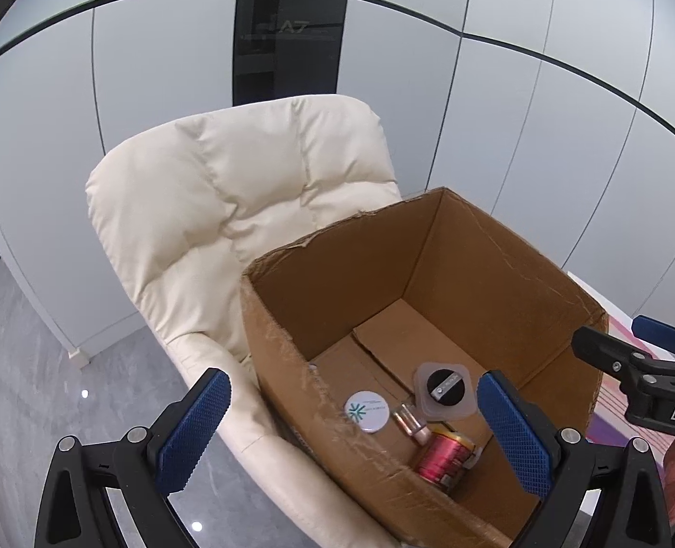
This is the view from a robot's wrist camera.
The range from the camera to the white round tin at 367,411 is 0.333 metres.
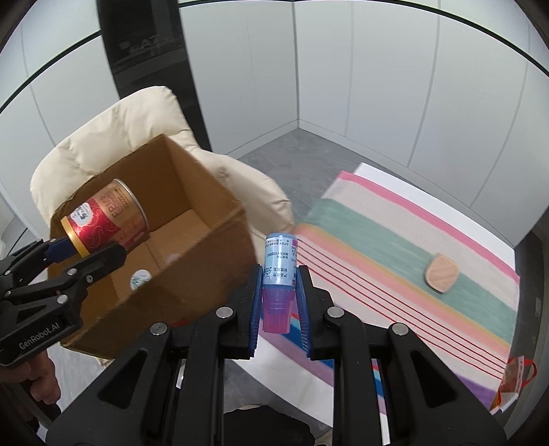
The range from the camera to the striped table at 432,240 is 0.364 metres.
